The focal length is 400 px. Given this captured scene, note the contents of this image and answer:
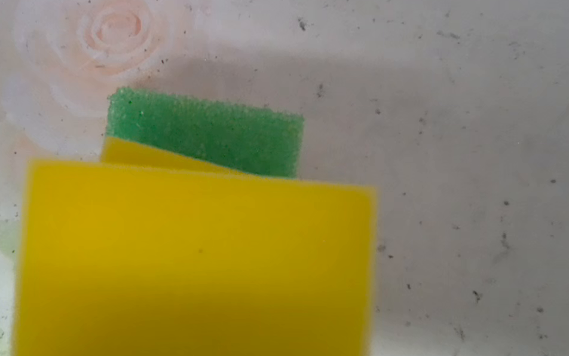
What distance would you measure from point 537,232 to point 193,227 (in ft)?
0.59

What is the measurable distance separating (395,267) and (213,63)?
117mm

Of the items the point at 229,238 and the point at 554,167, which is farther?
the point at 554,167

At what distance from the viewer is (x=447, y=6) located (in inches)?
8.36

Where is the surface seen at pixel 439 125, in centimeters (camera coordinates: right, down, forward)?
(6.6, -2.2, 20.5)

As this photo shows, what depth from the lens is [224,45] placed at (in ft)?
0.61

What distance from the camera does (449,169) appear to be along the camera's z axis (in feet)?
0.67

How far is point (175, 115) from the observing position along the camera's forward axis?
0.14m

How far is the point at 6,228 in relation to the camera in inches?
6.06

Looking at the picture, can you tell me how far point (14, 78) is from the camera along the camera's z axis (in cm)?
16.2

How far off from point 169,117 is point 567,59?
0.19 meters

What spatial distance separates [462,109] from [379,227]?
64 millimetres

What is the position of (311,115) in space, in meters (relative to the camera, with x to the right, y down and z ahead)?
(0.010, -0.026, 0.192)

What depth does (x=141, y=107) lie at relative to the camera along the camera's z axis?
13.3 cm

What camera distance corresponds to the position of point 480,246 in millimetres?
202

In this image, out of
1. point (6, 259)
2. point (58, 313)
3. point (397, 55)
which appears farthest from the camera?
point (397, 55)

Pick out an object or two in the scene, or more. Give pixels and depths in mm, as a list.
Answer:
- held yellow sponge (190, 334): 75 mm

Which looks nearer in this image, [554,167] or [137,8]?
[137,8]
